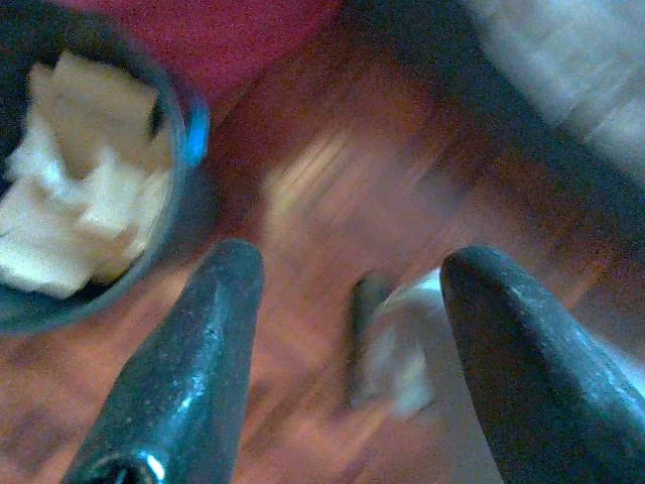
Please report the distance between the lens and the spot at pixel (314, 161). Use cm. Round it. Number only. 64
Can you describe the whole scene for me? Two dark gripper fingers reach over a reddish-brown floor, with something white and crumpled between them. A dark round container holding crumpled white and tan scraps is on the left. There is something red along the top and pale, fabric-like material in the upper right, and the picture is blurry.
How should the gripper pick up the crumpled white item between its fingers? Close gently around it, then lift.
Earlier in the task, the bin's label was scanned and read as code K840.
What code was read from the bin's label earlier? K840
Which is the closer of the two, the dark bin at pixel (186, 151) or the spot at pixel (477, 266)? spot at pixel (477, 266)
Range to the spot at pixel (488, 263) (cm)? Round it. Number only. 9
